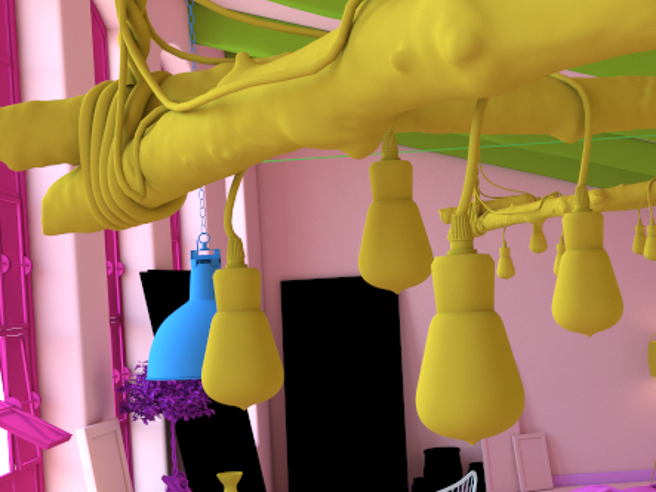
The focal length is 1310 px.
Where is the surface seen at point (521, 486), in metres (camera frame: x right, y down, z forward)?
(1.88, 2.34, 12.56)

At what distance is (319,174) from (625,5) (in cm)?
1214

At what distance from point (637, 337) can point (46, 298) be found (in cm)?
817

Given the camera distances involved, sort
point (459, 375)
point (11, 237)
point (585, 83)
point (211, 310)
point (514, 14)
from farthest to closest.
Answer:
point (11, 237), point (211, 310), point (585, 83), point (459, 375), point (514, 14)

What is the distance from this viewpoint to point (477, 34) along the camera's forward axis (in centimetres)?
106

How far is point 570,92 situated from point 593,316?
319mm

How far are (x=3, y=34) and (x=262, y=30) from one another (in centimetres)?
377

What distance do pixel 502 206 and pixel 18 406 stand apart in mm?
2965

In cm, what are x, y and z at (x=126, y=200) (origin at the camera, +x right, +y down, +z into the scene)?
(-26, -6, 175)

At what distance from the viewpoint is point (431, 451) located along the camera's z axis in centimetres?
1255

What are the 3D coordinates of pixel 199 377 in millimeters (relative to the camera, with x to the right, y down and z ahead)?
(-494, 509, 5150)

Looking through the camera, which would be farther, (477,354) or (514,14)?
(477,354)

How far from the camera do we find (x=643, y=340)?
505 inches

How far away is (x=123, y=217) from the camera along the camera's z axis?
178cm

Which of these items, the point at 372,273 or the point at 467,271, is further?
the point at 372,273

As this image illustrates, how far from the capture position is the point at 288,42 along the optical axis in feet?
31.0

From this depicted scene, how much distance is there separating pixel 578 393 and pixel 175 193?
11580mm

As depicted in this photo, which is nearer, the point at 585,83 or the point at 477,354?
the point at 477,354

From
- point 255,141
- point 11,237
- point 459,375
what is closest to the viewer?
point 459,375

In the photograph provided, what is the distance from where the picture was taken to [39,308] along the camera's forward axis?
5.92 meters

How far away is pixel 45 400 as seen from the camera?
232 inches

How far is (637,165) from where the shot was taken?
36.3 ft

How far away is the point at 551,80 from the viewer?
6.07 ft
